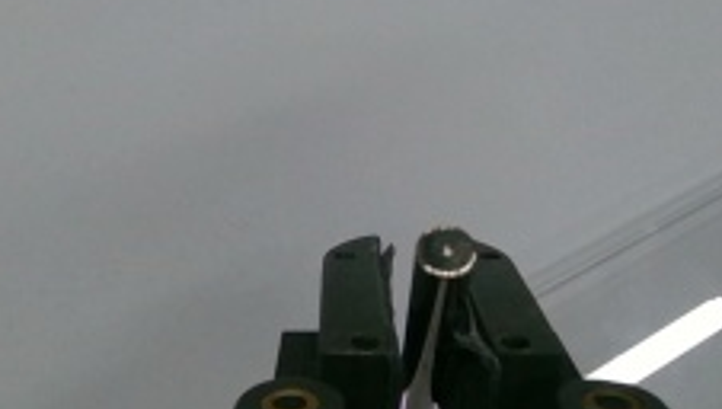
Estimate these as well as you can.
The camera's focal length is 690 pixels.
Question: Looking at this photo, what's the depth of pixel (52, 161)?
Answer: 6.5 in.

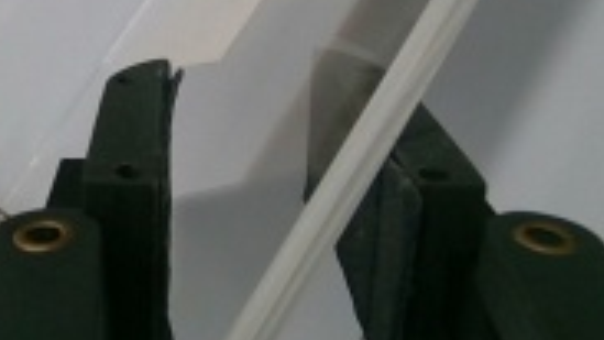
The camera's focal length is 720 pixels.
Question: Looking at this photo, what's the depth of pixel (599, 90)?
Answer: 9.5 in.

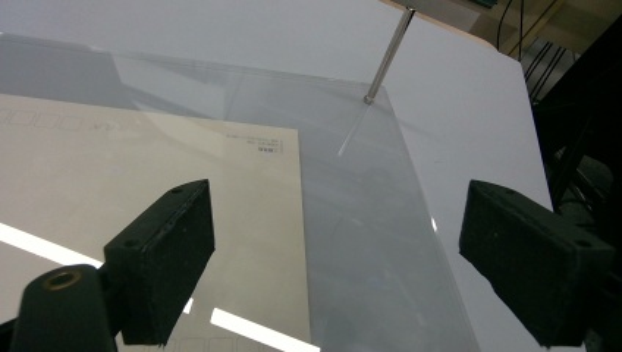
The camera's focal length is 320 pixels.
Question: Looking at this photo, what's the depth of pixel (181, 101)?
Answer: 7.3 in.

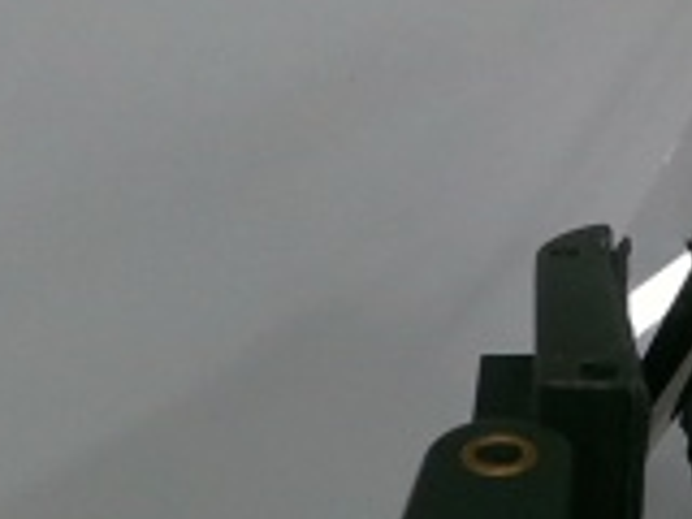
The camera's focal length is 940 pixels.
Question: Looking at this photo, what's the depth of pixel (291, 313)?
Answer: 6.1 in.

